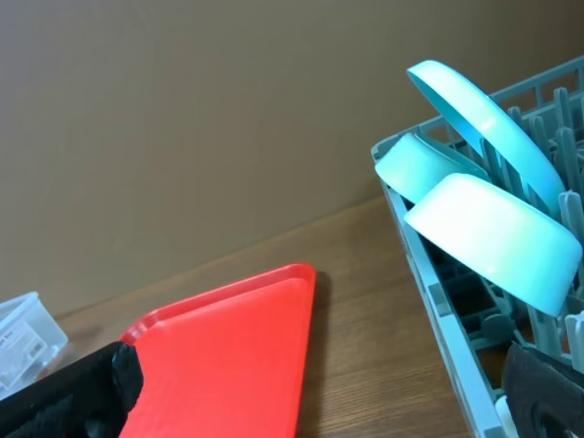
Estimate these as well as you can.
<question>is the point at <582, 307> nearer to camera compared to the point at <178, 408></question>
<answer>yes</answer>
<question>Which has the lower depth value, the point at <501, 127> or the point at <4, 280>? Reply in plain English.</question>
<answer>Of the point at <501, 127> and the point at <4, 280>, the shallower in depth is the point at <501, 127>.</answer>
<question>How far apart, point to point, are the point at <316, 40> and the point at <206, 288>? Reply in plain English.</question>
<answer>The Euclidean distance from the point at <316, 40> to the point at <206, 288> measures 39.1 cm.</answer>
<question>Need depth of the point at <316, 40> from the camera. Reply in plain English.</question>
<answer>The distance from the camera to the point at <316, 40> is 52.9 cm.</answer>
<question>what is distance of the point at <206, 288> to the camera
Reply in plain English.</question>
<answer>In this image, the depth of the point at <206, 288> is roughly 61.0 cm.</answer>
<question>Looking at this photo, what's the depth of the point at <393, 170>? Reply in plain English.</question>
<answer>Relative to the camera, the point at <393, 170> sits at a depth of 36.2 cm.</answer>
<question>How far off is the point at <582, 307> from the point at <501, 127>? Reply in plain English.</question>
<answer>The distance from the point at <501, 127> to the point at <582, 307> is 14.2 cm.</answer>
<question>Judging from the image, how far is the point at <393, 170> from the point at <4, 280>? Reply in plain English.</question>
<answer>The Euclidean distance from the point at <393, 170> to the point at <4, 280> measures 75.7 cm.</answer>
